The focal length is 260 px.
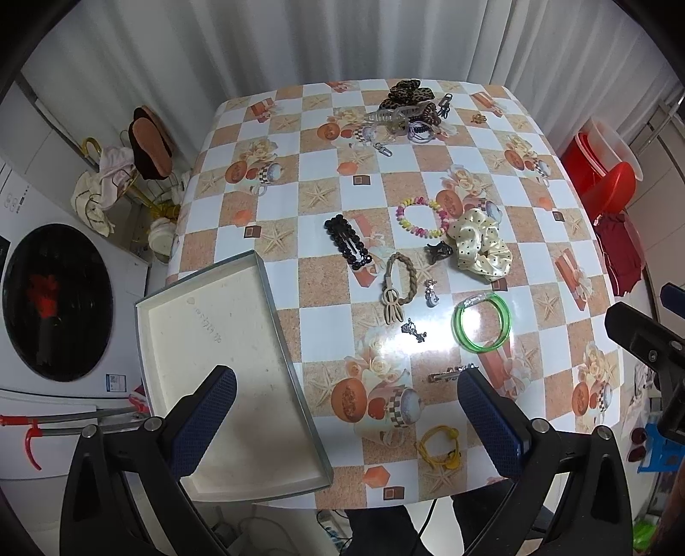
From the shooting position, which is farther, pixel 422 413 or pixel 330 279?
pixel 330 279

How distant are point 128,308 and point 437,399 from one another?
1.115m

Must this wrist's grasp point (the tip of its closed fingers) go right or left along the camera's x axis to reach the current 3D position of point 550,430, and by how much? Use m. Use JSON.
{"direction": "right", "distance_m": 0.068}

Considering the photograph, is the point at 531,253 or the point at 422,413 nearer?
the point at 422,413

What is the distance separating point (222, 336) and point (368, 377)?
0.190 metres

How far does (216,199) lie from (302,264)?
7.72 inches

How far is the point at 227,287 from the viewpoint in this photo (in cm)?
32.8

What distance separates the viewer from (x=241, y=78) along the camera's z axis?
54.5 cm

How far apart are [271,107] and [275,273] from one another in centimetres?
39.4

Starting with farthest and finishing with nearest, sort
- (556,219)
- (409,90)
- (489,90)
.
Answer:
1. (489,90)
2. (409,90)
3. (556,219)

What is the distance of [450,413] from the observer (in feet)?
0.901

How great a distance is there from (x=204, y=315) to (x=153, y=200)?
1.037 m

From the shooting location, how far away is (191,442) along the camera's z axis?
0.228 ft

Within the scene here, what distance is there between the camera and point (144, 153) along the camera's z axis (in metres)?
0.537

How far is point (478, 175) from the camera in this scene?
1.205 ft

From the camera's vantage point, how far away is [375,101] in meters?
0.436

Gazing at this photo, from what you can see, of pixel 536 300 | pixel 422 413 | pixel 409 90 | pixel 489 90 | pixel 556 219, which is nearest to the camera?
pixel 422 413

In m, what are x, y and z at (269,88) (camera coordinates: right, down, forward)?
(-0.214, -0.574, 0.560)

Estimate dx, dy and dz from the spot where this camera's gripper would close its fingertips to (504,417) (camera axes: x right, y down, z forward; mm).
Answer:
(54, 8, -60)

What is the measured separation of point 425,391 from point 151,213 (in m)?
1.403

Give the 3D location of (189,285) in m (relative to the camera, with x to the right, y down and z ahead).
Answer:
(-0.213, -0.009, 0.317)

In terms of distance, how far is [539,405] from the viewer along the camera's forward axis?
0.263 meters

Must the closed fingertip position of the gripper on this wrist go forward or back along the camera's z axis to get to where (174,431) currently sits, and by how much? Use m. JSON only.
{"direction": "back", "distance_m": 0.066}

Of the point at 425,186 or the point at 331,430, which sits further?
the point at 425,186

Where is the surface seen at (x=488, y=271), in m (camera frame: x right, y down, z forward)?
(0.185, -0.026, 0.305)

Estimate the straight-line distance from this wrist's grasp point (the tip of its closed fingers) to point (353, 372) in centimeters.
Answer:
17.7

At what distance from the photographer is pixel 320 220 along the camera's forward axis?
0.356m
